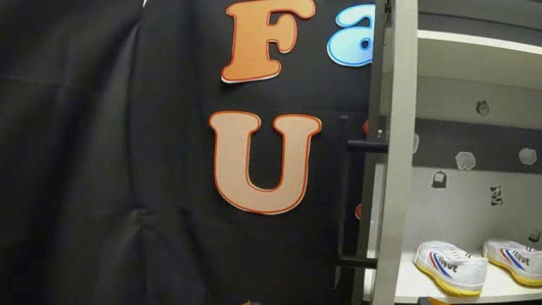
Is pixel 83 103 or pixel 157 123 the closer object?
pixel 83 103

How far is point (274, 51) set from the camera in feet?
3.014

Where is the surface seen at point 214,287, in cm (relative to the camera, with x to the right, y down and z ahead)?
(-20.0, 48.4, 96.3)

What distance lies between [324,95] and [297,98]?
7.4cm

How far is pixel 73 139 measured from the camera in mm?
731

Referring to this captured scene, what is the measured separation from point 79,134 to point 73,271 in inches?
15.51

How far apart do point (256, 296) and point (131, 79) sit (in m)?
0.843

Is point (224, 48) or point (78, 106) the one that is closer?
point (78, 106)

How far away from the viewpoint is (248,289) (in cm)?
93.0

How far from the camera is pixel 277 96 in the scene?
906mm

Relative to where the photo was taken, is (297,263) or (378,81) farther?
(297,263)

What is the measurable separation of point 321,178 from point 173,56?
637 mm

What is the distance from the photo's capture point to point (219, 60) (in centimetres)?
96.1

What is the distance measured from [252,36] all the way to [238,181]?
491mm

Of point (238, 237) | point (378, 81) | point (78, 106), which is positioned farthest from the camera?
point (238, 237)

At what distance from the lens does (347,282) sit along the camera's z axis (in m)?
0.839

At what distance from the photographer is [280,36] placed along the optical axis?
3.011ft

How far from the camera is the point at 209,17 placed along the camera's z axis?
0.985m

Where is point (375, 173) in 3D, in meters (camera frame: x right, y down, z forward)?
(0.139, 0.033, 0.419)

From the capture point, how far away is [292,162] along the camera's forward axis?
0.880 meters

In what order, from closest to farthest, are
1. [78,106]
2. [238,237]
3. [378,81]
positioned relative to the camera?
[378,81], [78,106], [238,237]

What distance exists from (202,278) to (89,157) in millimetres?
549

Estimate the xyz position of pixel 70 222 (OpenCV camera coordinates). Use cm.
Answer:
(-51.8, 19.1, 69.7)
